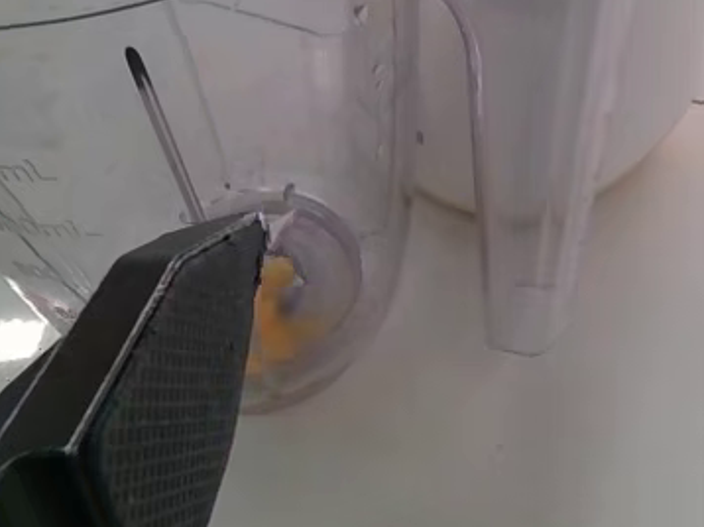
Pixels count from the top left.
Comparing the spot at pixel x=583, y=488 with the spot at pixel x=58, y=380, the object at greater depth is the spot at pixel x=583, y=488.
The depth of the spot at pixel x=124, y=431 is 6.6 cm.
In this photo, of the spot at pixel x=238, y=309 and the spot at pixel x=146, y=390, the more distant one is the spot at pixel x=238, y=309.
